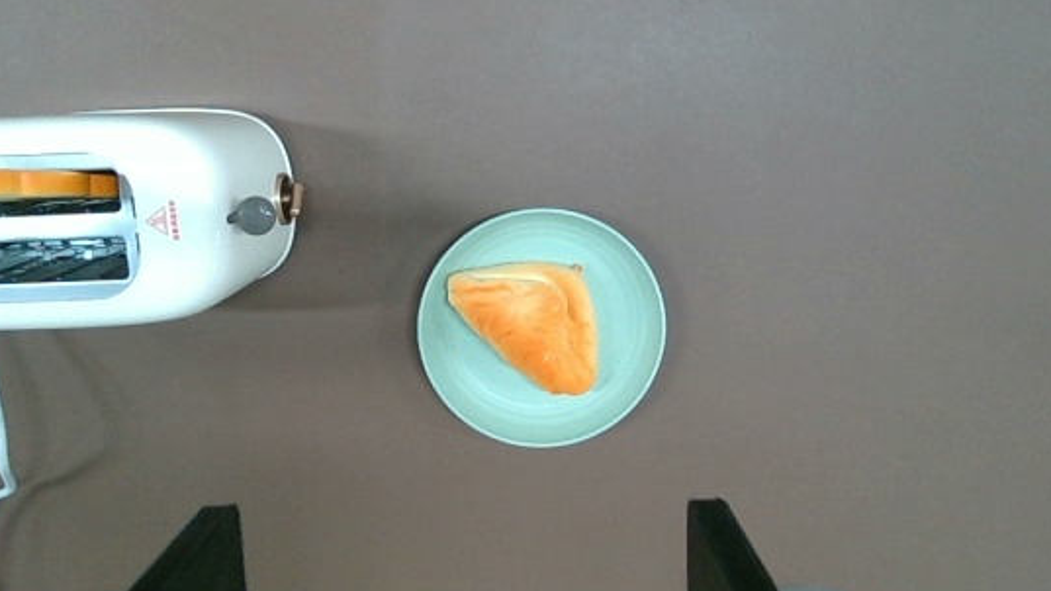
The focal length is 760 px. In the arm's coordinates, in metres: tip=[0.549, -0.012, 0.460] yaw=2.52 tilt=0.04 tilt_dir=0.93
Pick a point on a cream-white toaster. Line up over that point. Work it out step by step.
Cream-white toaster: pixel (196, 255)
Going straight down, the gripper lands at: (510, 207)
Error right in the picture ≈ -0.188 m
Error up in the picture ≈ -0.004 m
Picture right, in the arm's axes = (cos(yaw), sin(yaw)) = (cos(2.52), sin(2.52)) = (-0.813, 0.582)
Picture up, in the arm's axes = (-sin(yaw), cos(yaw)) = (-0.582, -0.813)
Move = error right * picture right + error up * picture up = -0.188 * (-0.813, 0.582) + (-0.004) * (-0.582, -0.813) = (0.155, -0.106) m
Goal = tip + move = (0.549, -0.012) + (0.155, -0.106) = (0.704, -0.118) m
Length of the move = sqrt(0.155^2 + (-0.106)^2) = 0.188 m
Lined up before the move (within 0.02 m)? 0.188 >= 0.02, so no
